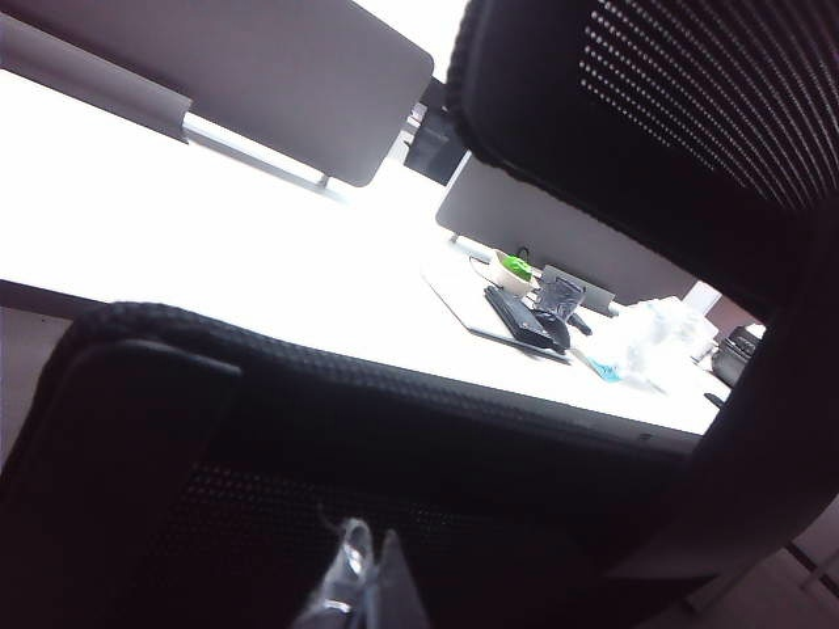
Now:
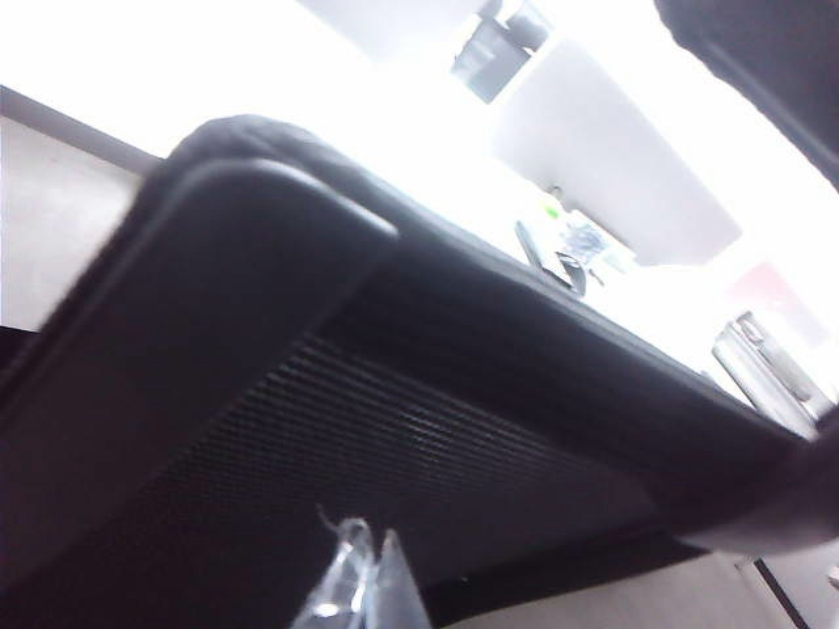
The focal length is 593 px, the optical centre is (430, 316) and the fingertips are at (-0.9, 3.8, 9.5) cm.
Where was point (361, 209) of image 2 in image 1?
[207, 359]
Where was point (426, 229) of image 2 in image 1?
[269, 362]
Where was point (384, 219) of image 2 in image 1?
[229, 363]
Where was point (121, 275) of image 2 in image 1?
[37, 449]
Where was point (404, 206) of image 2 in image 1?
[247, 348]
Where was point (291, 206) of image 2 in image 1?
[152, 370]
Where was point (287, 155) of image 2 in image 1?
[143, 332]
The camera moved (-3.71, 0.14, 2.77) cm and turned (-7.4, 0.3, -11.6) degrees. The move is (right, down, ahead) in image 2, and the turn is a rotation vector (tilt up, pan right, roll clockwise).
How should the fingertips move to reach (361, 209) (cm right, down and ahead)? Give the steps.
Match in image 1: (207, 359)
Lens distortion: small
Corrected for the turn = (207, 359) rotated by (7.4, -0.3, 11.6) degrees = (206, 236)
Parallax in x = 206 - 361 = -155 px
Pixels from centre = 206 - 430 = -224 px
Depth = (focal length * move right - pixels from centre * move ahead) / parallax = (593 * (-3.71) - (-224) * 2.77) / (-155) = (-2200.03 - (-620.48)) / (-155) = -1579.55 / (-155) = 10.2 cm
Right of the camera = (x - centre x) * depth / focal length = (361 - 430) * 10.2 / 593 = -1.2 cm
Down from the camera = (y - centre y) * depth / focal length = (209 - 316) * 10.2 / 593 = -1.8 cm
Offset = (right, down, depth) - fingertips = (-1.2, -1.8, 10.2) - (-0.9, 3.8, 9.5) = (-0.3, -5.6, 0.7) cm
Is that point where the fingertips would close? no
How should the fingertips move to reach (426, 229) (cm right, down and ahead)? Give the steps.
Match in image 1: (269, 362)
Lens distortion: small
Corrected for the turn = (269, 362) rotated by (7.4, -0.3, 11.6) degrees = (267, 252)
Parallax in x = 267 - 426 = -159 px
Pixels from centre = 267 - 430 = -163 px
Depth = (focal length * move right - pixels from centre * move ahead) / parallax = (593 * (-3.71) - (-163) * 2.77) / (-159) = (-2200.03 - (-451.51)) / (-159) = -1748.52 / (-159) = 11.0 cm
Right of the camera = (x - centre x) * depth / focal length = (426 - 430) * 11.0 / 593 = -0.1 cm
Down from the camera = (y - centre y) * depth / focal length = (229 - 316) * 11.0 / 593 = -1.6 cm
Offset = (right, down, depth) - fingertips = (-0.1, -1.6, 11.0) - (-0.9, 3.8, 9.5) = (0.8, -5.4, 1.5) cm
Is that point where the fingertips would close? no
